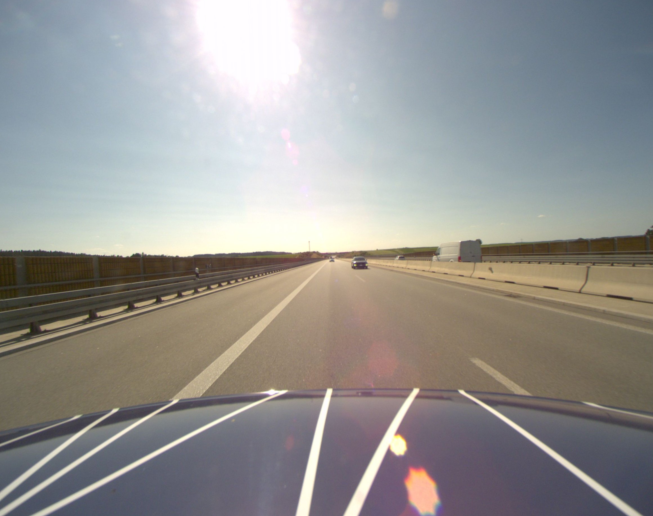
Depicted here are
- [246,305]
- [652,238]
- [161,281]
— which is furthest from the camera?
[652,238]

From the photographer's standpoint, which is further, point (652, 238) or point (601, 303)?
point (652, 238)

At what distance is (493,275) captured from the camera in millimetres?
11871

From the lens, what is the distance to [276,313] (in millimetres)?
7862

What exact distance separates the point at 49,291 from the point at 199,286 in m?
5.37

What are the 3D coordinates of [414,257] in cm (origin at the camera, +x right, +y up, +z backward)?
(2259, 16, -6572)

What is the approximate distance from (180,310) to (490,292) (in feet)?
38.0

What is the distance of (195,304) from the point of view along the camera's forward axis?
33.0 feet

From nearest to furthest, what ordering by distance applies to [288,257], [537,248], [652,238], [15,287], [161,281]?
[15,287] < [161,281] < [652,238] < [537,248] < [288,257]

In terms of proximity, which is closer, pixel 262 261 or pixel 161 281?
pixel 161 281

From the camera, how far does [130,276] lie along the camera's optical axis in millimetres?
9918

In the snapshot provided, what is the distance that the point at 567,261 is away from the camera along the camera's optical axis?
22.4 metres

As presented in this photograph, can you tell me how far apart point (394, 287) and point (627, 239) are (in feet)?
66.0

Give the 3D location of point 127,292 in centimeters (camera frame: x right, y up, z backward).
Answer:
(-635, -110, -825)

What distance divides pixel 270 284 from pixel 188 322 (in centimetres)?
945

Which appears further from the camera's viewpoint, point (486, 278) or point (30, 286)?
point (486, 278)

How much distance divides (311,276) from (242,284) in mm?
7354

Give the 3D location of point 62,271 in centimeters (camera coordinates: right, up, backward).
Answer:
(-759, -39, -745)

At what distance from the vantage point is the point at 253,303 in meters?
9.85

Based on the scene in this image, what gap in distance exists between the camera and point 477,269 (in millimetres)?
13269

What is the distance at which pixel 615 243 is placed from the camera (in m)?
19.7

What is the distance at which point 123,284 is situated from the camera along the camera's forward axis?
9534mm

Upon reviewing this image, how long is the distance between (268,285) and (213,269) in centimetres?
387
